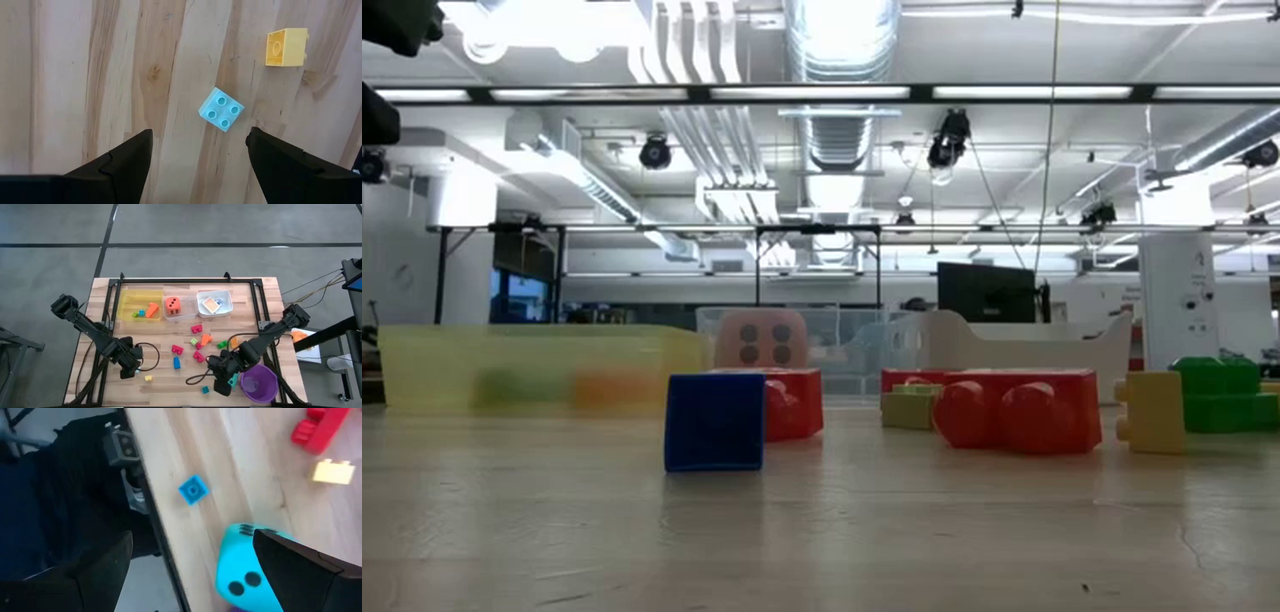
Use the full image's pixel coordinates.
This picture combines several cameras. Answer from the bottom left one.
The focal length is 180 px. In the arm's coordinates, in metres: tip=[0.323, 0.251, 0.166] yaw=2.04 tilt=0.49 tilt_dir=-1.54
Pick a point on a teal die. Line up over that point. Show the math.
Teal die: pixel (249, 561)
Where the gripper would land: (239, 505)
Error right in the image ≈ 0.023 m
Error up in the image ≈ -0.047 m
Image right, in the arm's axes = (cos(yaw), sin(yaw)) = (cos(2.04), sin(2.04)) = (-0.452, 0.892)
Image up, in the arm's axes = (-sin(yaw), cos(yaw)) = (-0.892, -0.452)
Move = error right × image right + error up × image up = 0.023 × (-0.452, 0.892) + (-0.047) × (-0.892, -0.452) = (0.032, 0.042) m
Goal = tip + move = (0.323, 0.251) + (0.032, 0.042) = (0.355, 0.293) m
Length of the move = √(0.032² + 0.042²) = 0.053 m
Lined up before moving (within 0.02 m)? 0.053 ≥ 0.02, so no
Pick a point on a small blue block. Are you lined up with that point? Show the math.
Small blue block: pixel (193, 489)
Where the gripper would land: (239, 505)
Error right in the image ≈ -0.061 m
Error up in the image ≈ 0.021 m
Image right, in the arm's axes = (cos(yaw), sin(yaw)) = (cos(2.04), sin(2.04)) = (-0.452, 0.892)
Image up, in the arm's axes = (-sin(yaw), cos(yaw)) = (-0.892, -0.452)
Move = error right × image right + error up × image up = -0.061 × (-0.452, 0.892) + 0.021 × (-0.892, -0.452) = (0.009, -0.064) m
Goal = tip + move = (0.323, 0.251) + (0.009, -0.064) = (0.332, 0.187) m
Length of the move = √(0.009² + (-0.064)²) = 0.065 m
Lined up (within 0.02 m)? 0.065 ≥ 0.02, so no
